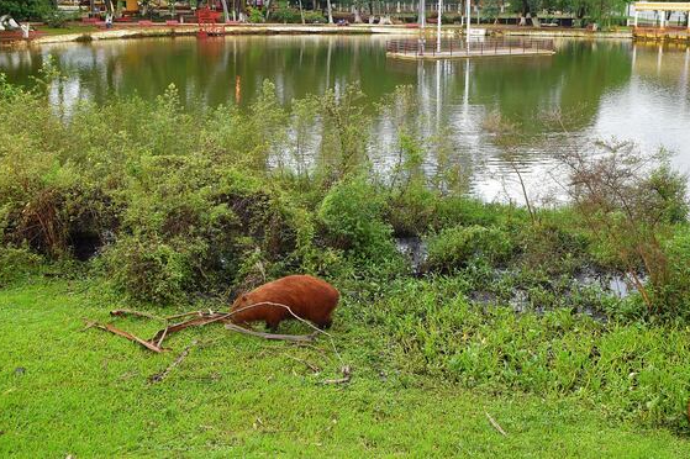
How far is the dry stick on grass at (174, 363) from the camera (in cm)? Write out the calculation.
Edges: (150, 383), (198, 342)
Real span ≈ 41.8 cm
Apparent span = √((198 − 150)² + (383 − 342)²) = 63 px
Focal length ≈ 730 px
Distance = focal length × real span / apparent span = 730 × 41.8 / 63 = 484.3 cm
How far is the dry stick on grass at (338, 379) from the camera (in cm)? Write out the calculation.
Edges: (323, 384), (350, 366)
Real span ≈ 21.8 cm
Apparent span = √((350 − 323)² + (384 − 366)²) = 32 px
Distance = focal length × real span / apparent span = 730 × 21.8 / 32 = 497.3 cm
